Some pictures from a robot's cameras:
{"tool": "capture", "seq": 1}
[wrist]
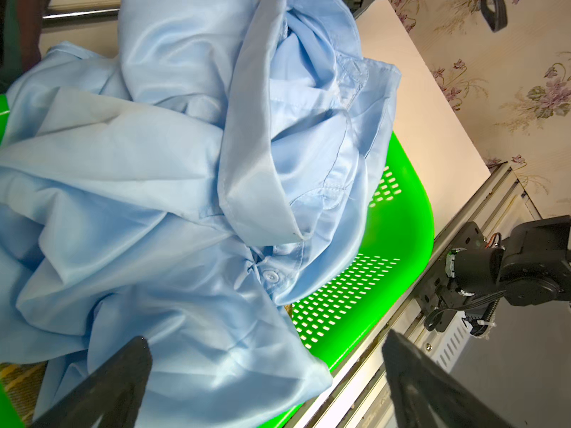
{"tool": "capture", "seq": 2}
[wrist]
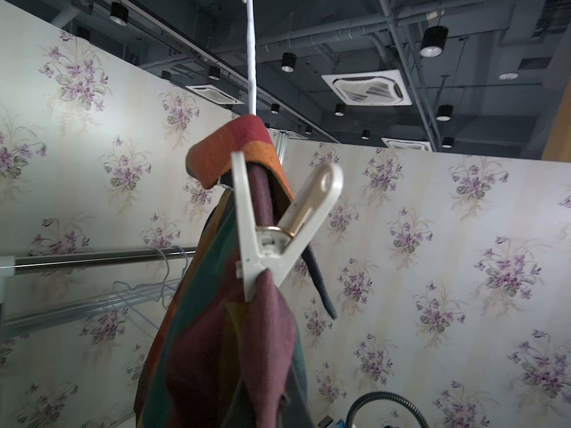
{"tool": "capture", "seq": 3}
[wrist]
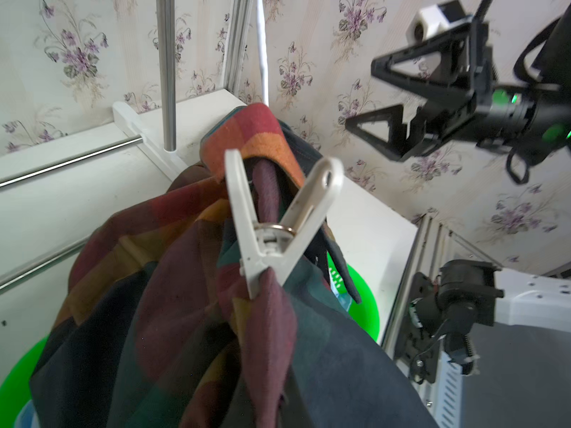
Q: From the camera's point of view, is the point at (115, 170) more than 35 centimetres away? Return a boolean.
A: true
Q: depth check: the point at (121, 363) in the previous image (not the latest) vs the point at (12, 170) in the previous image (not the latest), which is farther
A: point at (121, 363) in the previous image (not the latest)
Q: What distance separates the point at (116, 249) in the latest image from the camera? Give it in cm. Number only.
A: 18.8
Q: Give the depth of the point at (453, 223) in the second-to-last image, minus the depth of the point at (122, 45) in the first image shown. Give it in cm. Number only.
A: 57.0
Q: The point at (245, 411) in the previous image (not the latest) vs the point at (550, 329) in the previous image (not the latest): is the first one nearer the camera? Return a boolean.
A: true
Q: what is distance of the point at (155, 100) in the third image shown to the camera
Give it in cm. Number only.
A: 61.0
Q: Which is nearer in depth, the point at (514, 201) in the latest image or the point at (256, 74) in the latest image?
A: point at (514, 201) in the latest image
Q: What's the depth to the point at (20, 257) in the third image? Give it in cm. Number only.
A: 31.5
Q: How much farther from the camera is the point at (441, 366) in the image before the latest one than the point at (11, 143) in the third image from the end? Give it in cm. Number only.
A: 57.3
